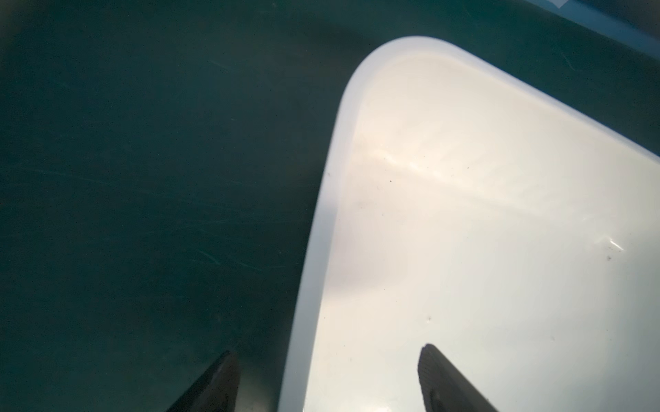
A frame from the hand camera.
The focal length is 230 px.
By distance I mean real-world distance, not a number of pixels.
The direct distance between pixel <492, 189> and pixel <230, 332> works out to 21.0 centimeters.
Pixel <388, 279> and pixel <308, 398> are 8.3 centimeters apart.
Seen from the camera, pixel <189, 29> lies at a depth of 14.4 centimeters.
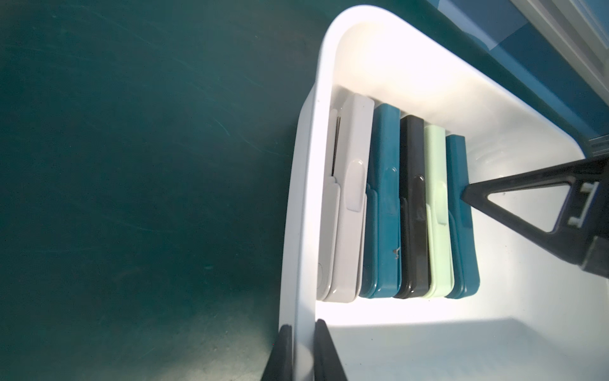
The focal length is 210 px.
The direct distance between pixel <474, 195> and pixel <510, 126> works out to 8.0 centimeters.
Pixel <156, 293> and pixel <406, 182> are 17.8 centimeters apart.
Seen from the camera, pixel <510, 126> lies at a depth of 19.4 centimeters.
